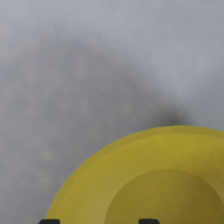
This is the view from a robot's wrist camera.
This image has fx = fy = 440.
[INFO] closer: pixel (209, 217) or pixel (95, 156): pixel (95, 156)
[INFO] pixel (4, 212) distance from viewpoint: 20.6 centimetres
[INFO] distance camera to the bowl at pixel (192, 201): 20.3 centimetres
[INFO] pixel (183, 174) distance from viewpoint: 20.1 centimetres
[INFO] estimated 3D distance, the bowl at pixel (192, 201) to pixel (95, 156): 6.1 centimetres
